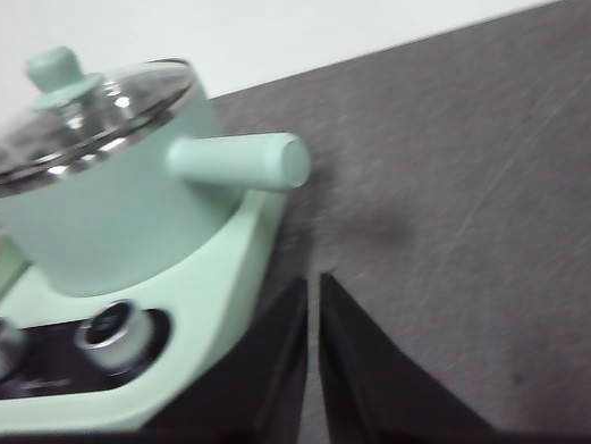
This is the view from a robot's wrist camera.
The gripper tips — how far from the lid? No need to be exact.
246 millimeters
